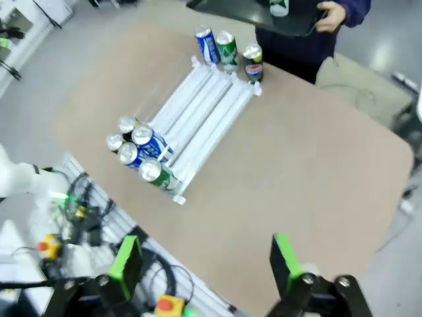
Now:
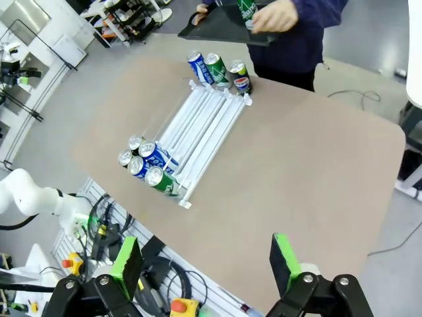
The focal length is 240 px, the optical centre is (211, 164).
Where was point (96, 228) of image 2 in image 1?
[74, 209]
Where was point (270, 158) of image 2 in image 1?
[278, 158]
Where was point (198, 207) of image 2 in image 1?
[194, 203]
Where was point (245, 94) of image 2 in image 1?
[256, 82]
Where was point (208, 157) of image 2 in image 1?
[209, 149]
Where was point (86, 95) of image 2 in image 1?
[68, 55]
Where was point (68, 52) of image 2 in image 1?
[54, 9]
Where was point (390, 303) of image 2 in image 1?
hidden
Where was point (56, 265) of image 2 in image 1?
[29, 245]
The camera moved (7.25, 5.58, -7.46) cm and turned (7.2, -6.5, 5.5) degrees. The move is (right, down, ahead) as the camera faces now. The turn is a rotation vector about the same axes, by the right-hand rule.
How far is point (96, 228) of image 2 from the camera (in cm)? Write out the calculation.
In image 1: (74, 209)
Lens distortion: too large to triangulate
Estimated depth ≈ 92.5 cm
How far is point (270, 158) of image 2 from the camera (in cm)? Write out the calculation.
In image 1: (278, 158)
Lens distortion: small
Corrected for the turn = (278, 158) rotated by (-7.2, 6.5, -5.5) degrees = (309, 181)
Parallax in x = 309 - 270 = 39 px
Pixels from centre = 309 - 211 = 98 px
Depth = (focal length · move right - pixels from centre · move ahead) / parallax = (240 · 7.25 - 98 · (-7.46)) / 39 = (1740 - (-731.08)) / 39 = 2471.08 / 39 = 63.4 cm
